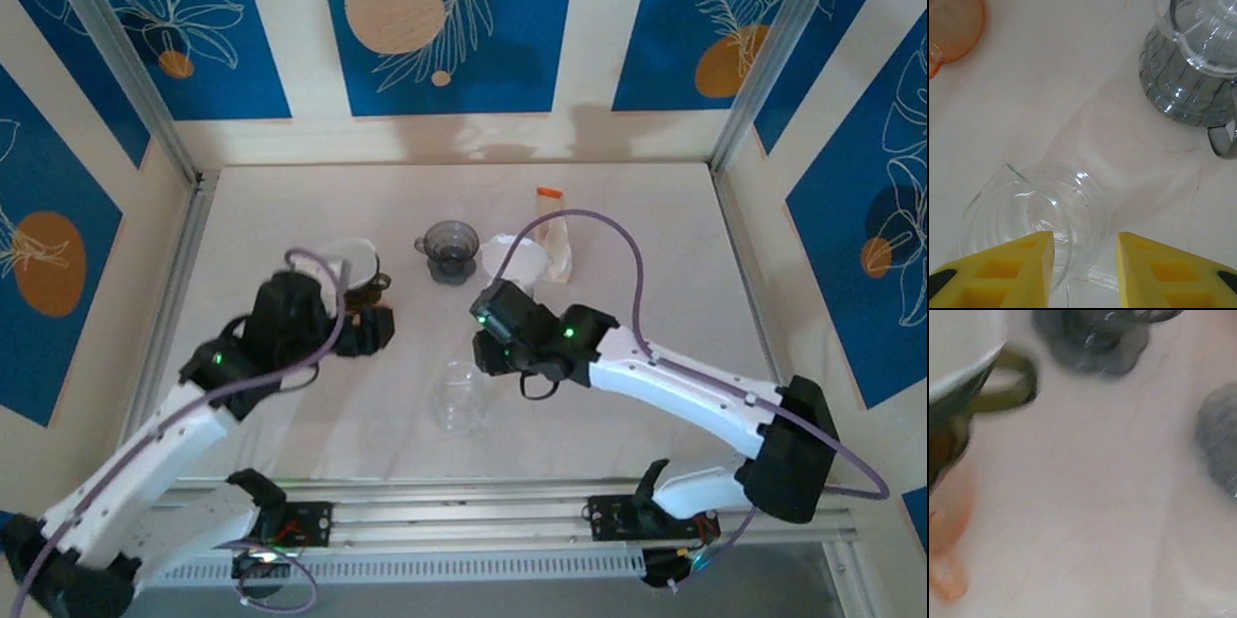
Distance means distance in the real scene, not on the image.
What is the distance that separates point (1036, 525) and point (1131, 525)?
6.8 cm

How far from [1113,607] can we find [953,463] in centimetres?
15.2

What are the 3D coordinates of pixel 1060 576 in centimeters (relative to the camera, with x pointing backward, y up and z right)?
(-31.8, -7.4, -1.4)

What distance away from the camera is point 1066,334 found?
38.0cm

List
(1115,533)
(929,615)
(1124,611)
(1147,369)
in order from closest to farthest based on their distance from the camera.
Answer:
(929,615) → (1124,611) → (1115,533) → (1147,369)

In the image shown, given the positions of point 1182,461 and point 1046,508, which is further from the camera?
point 1182,461

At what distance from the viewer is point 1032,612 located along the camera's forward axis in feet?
1.00

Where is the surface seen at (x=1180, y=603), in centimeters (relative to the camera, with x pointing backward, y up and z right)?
(-33.3, -9.8, 6.9)

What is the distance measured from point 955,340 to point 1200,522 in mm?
253

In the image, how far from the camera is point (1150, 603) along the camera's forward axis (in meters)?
0.33

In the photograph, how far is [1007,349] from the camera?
185 millimetres

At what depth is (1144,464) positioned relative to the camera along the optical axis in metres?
0.37

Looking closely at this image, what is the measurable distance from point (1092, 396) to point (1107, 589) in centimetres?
14.8

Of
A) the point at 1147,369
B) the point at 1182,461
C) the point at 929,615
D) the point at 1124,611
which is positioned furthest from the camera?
the point at 1147,369

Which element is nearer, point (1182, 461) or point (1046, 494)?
point (1046, 494)

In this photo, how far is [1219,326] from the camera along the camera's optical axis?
452 mm

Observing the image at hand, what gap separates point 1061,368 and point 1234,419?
0.14 m

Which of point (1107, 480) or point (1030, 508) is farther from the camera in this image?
point (1107, 480)

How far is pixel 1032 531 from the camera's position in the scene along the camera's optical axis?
32.5 cm

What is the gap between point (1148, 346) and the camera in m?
0.42

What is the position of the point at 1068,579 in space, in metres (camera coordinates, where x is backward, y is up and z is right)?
(-0.319, -0.076, -0.009)

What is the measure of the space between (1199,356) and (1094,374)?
10.6cm

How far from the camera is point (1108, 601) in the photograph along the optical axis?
32.0 centimetres
